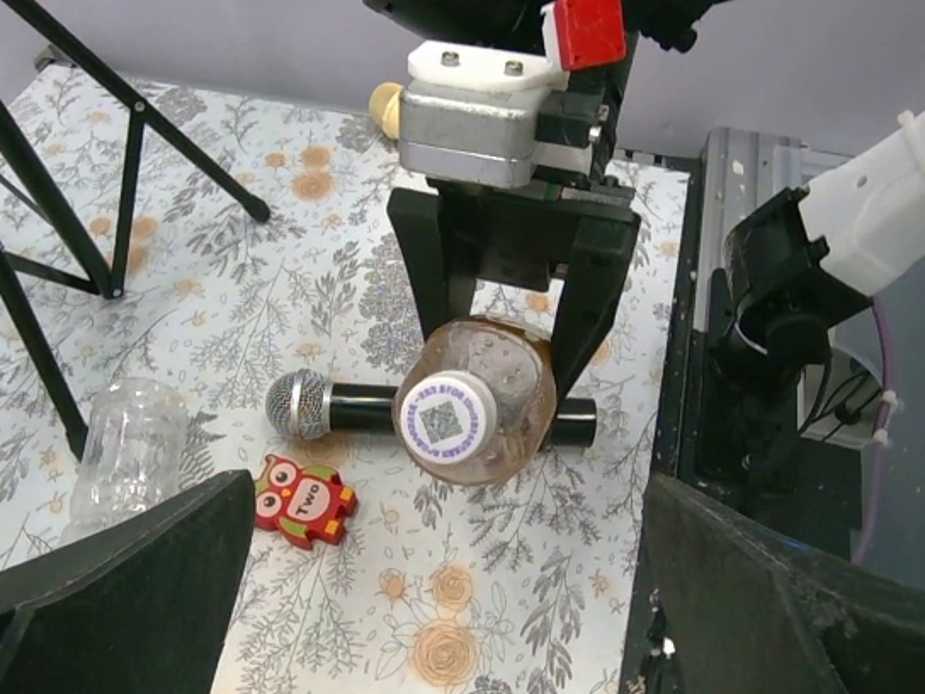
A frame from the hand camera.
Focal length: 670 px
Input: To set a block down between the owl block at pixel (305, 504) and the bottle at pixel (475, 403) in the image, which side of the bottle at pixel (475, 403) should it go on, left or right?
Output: left
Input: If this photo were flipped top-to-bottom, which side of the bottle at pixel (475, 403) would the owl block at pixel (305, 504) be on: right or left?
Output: left
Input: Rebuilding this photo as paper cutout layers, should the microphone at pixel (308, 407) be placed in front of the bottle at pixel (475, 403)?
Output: no
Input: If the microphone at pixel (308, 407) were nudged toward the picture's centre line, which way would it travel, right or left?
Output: right
